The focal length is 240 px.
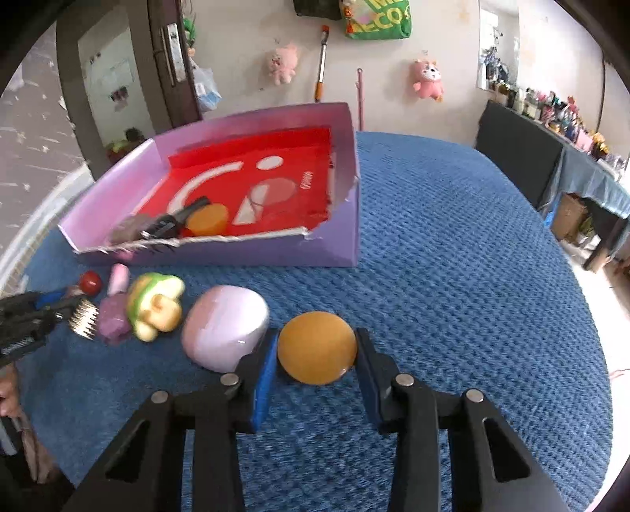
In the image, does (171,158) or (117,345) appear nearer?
(117,345)

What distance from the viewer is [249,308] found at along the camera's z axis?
12.5cm

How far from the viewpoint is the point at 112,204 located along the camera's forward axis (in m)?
0.232

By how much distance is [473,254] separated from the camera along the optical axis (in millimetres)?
164

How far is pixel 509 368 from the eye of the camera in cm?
10.3

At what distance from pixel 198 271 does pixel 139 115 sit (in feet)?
14.848

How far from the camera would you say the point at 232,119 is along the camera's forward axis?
269 millimetres

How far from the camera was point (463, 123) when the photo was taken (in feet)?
3.318

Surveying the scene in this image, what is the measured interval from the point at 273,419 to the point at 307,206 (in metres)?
0.170

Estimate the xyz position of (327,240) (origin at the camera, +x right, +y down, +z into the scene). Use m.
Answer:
(0.007, -0.019, 0.140)

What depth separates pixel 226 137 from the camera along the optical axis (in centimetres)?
28.8

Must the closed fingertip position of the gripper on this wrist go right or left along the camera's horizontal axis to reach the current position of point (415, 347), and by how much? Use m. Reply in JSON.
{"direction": "right", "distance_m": 0.055}

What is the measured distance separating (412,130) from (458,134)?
0.300 meters

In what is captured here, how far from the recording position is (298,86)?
3.254ft

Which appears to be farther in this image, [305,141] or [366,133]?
[366,133]

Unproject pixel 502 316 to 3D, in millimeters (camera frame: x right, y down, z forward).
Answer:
(126, 29, 125)

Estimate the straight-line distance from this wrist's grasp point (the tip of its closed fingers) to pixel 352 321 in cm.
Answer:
2.4

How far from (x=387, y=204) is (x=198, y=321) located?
18.1 centimetres

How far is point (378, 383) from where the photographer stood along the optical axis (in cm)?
7.7

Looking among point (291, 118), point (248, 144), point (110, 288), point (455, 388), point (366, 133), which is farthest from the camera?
point (366, 133)

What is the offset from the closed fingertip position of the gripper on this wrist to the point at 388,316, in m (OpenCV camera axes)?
(0.042, -0.011, 0.008)

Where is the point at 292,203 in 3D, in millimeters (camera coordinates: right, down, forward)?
(-21, -64, 216)

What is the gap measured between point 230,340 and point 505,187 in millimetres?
355

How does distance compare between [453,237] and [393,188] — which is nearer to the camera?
[453,237]

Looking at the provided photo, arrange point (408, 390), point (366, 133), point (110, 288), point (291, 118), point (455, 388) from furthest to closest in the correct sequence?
point (366, 133) → point (291, 118) → point (110, 288) → point (455, 388) → point (408, 390)

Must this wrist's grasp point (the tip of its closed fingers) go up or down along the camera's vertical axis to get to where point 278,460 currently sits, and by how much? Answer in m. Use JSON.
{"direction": "down", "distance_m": 0.053}

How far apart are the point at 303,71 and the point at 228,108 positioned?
499 millimetres
